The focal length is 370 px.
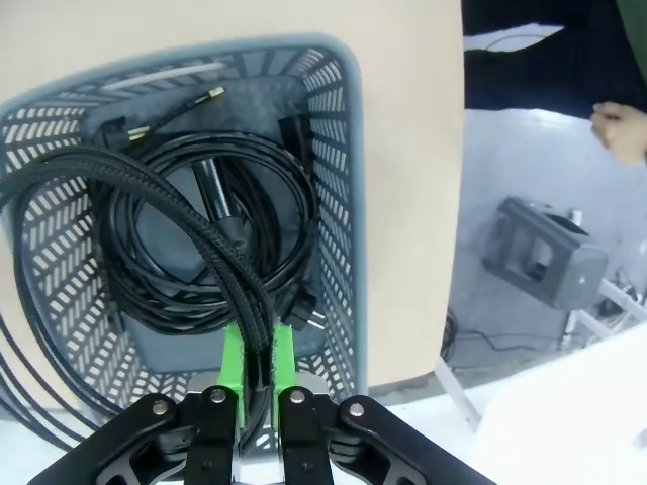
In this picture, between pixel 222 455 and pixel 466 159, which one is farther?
pixel 466 159

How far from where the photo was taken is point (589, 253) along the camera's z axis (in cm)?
102.5

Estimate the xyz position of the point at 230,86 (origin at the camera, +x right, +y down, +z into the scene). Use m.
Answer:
(-0.075, -0.134, 0.272)

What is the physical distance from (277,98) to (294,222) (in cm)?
10.9

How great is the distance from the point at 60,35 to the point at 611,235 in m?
2.174

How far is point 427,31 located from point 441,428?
1.548m

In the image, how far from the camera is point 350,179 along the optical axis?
7.98 inches

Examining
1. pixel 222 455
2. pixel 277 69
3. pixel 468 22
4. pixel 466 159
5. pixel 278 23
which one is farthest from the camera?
pixel 466 159

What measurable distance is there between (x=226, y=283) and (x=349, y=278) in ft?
0.386

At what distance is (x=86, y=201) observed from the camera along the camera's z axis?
0.272 metres

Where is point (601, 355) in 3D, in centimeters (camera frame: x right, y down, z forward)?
(50.0, 18.6, 51.0)

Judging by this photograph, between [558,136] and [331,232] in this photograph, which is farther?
[558,136]

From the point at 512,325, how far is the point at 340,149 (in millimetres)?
1672

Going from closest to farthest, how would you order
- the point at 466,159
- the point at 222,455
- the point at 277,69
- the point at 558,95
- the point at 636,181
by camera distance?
the point at 222,455 → the point at 277,69 → the point at 558,95 → the point at 466,159 → the point at 636,181

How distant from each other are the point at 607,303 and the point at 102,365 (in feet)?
7.627

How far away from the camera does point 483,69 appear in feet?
2.611

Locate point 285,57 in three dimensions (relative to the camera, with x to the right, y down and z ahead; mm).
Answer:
(-22, -115, 195)

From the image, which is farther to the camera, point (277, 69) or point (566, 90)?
point (566, 90)

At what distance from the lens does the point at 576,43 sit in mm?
452

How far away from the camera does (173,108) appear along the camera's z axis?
26.9 cm

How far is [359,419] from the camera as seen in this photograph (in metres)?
0.090

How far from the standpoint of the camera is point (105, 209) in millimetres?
246

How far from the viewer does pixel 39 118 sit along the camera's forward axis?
187 mm
